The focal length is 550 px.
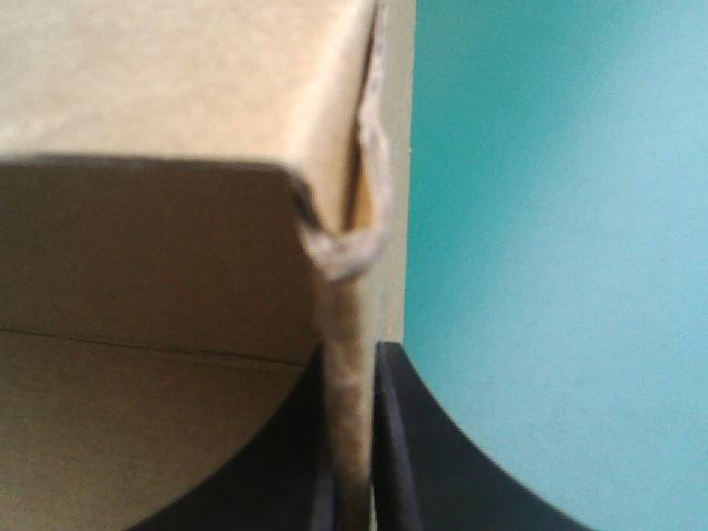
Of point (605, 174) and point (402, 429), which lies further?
point (605, 174)

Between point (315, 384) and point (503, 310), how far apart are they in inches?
7.01

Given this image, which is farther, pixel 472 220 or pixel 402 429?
pixel 472 220

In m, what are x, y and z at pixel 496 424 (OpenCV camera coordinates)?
(0.060, 0.077, 0.229)

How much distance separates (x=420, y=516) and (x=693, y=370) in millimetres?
221

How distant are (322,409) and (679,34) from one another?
380 mm

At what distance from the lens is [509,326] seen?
0.253m

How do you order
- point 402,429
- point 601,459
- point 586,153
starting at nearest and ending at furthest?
point 402,429 → point 601,459 → point 586,153

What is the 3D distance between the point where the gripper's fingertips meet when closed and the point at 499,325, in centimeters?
14.7

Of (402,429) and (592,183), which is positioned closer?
(402,429)

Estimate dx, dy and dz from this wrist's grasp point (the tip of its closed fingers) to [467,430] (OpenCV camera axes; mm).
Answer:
(46, 47, 106)

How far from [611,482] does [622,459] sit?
1.1cm

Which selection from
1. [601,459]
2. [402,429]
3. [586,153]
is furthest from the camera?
[586,153]

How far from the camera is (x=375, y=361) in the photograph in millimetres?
107

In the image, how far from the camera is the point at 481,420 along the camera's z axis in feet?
0.755

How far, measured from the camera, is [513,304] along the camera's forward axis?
0.850 ft

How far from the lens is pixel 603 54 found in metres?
0.353

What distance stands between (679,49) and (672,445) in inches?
9.99

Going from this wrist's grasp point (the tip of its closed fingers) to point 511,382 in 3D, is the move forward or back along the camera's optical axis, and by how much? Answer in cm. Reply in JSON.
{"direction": "forward", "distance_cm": 11.6}

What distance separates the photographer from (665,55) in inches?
13.64

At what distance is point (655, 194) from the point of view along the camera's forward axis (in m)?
0.286

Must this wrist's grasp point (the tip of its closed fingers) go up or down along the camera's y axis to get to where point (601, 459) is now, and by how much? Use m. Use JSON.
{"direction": "down", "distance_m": 0.055}

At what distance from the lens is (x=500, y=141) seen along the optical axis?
1.047 feet

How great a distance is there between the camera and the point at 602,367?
238 millimetres

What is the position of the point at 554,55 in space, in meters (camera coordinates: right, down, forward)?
(0.131, -0.119, 0.357)

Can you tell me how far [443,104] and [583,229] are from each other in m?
0.118

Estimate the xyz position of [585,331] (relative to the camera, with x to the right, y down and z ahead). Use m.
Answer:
(0.105, 0.041, 0.248)
